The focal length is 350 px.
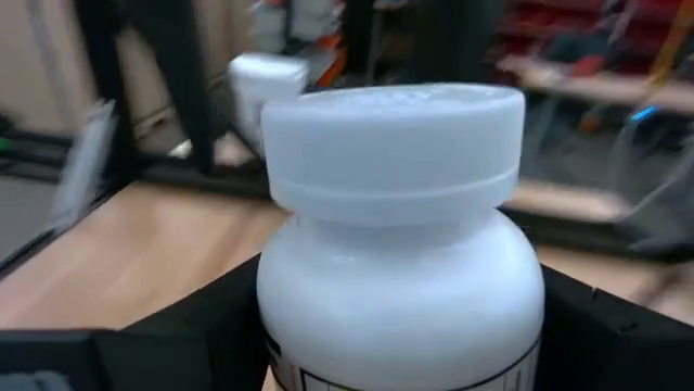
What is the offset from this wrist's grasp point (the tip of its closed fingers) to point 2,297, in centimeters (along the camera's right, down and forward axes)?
(-30.6, 6.6, 18.9)

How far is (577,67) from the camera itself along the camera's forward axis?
2.202m

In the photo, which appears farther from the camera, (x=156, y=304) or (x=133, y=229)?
(x=133, y=229)

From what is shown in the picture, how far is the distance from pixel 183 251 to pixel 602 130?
14.258ft

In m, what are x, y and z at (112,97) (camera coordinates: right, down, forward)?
(-0.277, -0.117, 0.408)

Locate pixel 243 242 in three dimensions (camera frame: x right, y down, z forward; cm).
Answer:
(-11.8, 5.0, 39.2)

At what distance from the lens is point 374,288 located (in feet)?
0.217

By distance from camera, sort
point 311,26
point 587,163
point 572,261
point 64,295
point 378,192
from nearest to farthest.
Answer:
1. point 378,192
2. point 64,295
3. point 572,261
4. point 311,26
5. point 587,163

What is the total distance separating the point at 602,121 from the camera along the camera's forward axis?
3.393 m

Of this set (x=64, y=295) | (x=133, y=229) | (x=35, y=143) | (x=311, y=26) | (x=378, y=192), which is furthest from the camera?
(x=311, y=26)

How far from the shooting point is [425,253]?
0.225 feet

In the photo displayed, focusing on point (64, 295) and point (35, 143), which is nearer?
point (64, 295)

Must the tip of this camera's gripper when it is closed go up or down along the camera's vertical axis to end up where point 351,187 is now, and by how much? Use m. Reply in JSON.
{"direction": "up", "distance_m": 0.020}

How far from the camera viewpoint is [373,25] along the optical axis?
378.4 centimetres

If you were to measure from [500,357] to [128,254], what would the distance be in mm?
388

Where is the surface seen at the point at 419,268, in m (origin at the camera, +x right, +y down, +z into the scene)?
(0.013, 0.014, 0.067)

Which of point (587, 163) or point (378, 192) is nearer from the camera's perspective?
point (378, 192)

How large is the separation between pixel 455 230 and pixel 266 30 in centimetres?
249.4

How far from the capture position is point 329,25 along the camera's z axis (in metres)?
2.523

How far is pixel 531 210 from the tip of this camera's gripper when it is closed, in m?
0.448

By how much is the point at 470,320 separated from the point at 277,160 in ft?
0.154

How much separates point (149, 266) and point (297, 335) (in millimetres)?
338

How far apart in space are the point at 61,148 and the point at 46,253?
20.8 cm

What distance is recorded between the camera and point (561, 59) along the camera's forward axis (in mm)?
2888

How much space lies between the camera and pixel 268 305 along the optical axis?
0.243 ft

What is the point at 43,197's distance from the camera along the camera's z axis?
413 mm

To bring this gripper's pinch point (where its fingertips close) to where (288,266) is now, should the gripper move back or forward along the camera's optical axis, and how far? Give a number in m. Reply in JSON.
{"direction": "back", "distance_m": 0.035}
